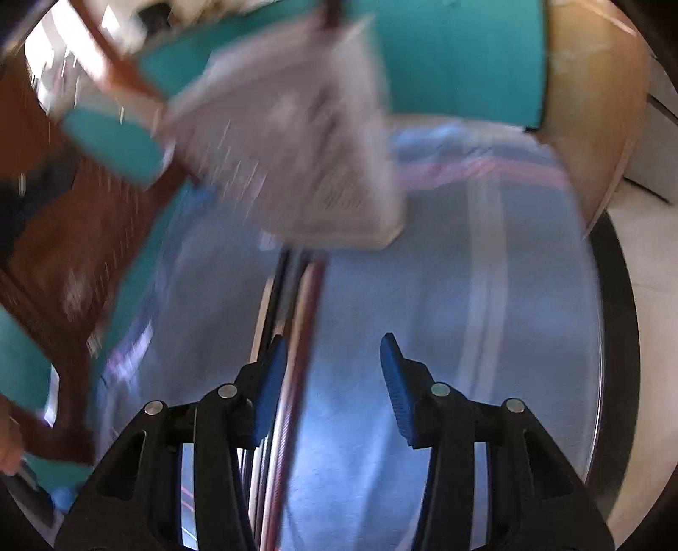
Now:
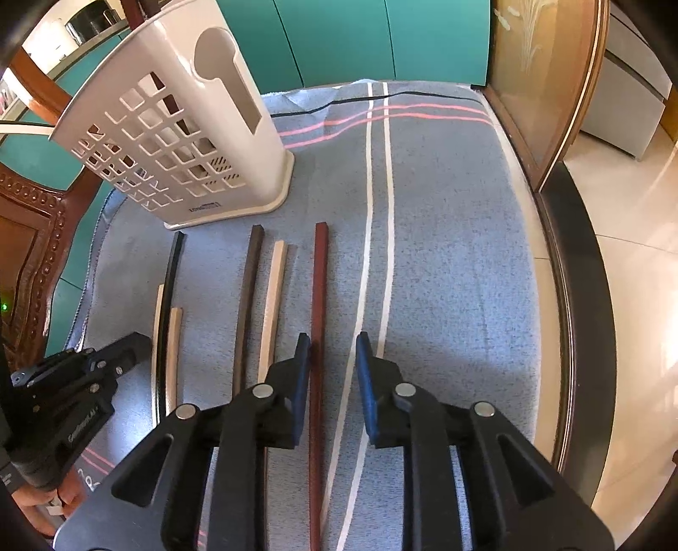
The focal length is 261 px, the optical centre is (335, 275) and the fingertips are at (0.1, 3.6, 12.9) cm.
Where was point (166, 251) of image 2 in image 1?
[264, 267]
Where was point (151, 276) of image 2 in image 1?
[243, 289]
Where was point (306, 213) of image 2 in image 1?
[418, 253]
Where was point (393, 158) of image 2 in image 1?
[496, 215]
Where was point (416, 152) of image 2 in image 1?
[513, 211]
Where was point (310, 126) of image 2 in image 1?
[418, 171]
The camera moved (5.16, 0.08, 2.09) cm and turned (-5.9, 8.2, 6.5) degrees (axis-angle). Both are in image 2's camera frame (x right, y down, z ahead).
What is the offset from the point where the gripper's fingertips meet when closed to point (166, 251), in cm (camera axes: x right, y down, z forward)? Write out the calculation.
In image 1: (264, 267)
Lens distortion: too large to triangulate
Depth ≈ 19.5 cm
Right of the camera ≈ -15.0 cm
Down from the camera ≈ -2.1 cm
Offset = (right, down, depth) - fingertips = (-15.0, -2.1, 19.5) - (0.1, 3.6, 12.9) = (-15.1, -5.7, 6.6) cm
Is that point where the fingertips would close? no
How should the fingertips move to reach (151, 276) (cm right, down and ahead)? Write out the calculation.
In image 1: (243, 289)
Lens distortion: too large to triangulate
Depth ≈ 18.8 cm
Right of the camera ≈ -16.3 cm
Down from the camera ≈ 0.1 cm
Offset = (right, down, depth) - fingertips = (-16.3, 0.1, 18.8) - (0.1, 3.6, 12.9) = (-16.4, -3.5, 5.9) cm
Is that point where the fingertips would close? no
